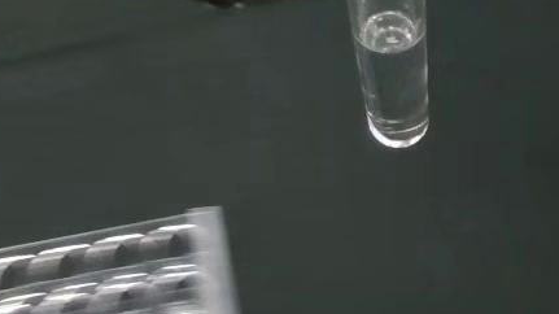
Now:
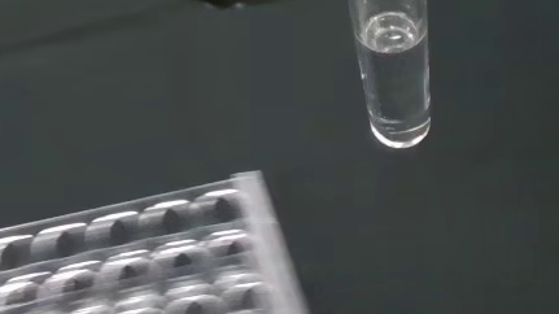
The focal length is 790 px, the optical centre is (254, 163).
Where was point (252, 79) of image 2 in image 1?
[209, 115]
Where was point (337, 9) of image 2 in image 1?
[299, 48]
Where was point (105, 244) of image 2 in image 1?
[50, 277]
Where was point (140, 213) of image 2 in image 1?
[90, 246]
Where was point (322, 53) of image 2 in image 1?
[280, 92]
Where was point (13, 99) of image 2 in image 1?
out of view
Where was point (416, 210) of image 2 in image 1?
[364, 253]
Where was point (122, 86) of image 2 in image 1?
[79, 117]
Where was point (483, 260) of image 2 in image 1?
[426, 305]
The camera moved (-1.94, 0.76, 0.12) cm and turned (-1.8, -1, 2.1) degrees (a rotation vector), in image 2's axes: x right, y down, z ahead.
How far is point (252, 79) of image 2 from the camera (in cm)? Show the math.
Same point in image 1: (209, 115)
Lens distortion: small
Without the rotation = (209, 115) rotated by (1.8, 1, -2.1) degrees = (221, 92)
Shift in x = 221 - 252 = -31 px
Pixels from centre = 221 - 254 = -33 px
Depth = (focal length * move right - pixels from centre * move ahead) / shift = (790 * (-1.94) - (-33) * 0.12) / (-31) = (-1532.6 - (-3.96)) / (-31) = -1528.64 / (-31) = 49.3 cm
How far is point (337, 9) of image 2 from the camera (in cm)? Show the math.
Same point in image 1: (299, 48)
Lens distortion: small
Without the rotation = (299, 48) rotated by (1.8, 1, -2.1) degrees = (308, 21)
Shift in x = 308 - 337 = -29 px
Pixels from centre = 308 - 254 = 54 px
Depth = (focal length * move right - pixels from centre * move ahead) / shift = (790 * (-1.94) - 54 * 0.12) / (-29) = (-1532.6 - 6.48) / (-29) = -1539.08 / (-29) = 53.1 cm
